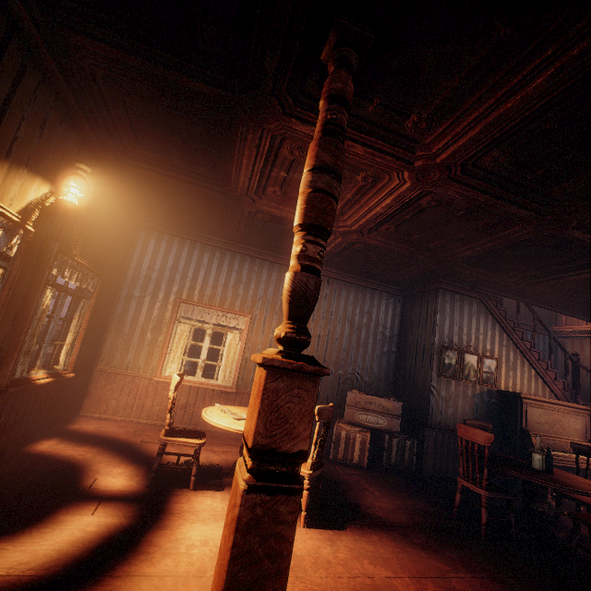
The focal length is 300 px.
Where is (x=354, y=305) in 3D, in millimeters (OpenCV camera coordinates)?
(1446, 239, 7285)

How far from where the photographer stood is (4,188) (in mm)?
2535

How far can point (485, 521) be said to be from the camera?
3582 millimetres

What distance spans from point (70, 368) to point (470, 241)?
6.45 metres

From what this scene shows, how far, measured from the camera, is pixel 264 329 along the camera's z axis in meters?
6.58

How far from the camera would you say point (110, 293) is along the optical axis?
218 inches

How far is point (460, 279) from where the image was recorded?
6.29m

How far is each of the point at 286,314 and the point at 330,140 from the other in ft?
3.62

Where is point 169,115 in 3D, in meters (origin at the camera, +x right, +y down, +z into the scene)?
(-1.36, -1.94, 3.20)

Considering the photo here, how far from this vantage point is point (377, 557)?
281 centimetres

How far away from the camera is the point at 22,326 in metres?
3.15

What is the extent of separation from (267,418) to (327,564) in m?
2.13

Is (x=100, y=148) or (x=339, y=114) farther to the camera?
(x=100, y=148)

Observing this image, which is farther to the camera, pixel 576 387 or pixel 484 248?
pixel 576 387

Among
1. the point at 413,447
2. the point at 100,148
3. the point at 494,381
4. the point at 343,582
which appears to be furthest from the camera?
the point at 494,381

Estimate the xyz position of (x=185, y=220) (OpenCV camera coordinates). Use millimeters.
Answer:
(-2204, -1503, 5902)

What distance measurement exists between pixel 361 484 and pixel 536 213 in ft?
14.8

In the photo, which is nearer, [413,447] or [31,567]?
[31,567]

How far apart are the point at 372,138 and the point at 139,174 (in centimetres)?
349

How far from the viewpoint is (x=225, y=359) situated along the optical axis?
621cm

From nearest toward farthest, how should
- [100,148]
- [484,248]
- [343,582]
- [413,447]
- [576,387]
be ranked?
[343,582], [100,148], [484,248], [413,447], [576,387]

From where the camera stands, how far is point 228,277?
654 centimetres

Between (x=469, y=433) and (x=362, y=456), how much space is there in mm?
2070
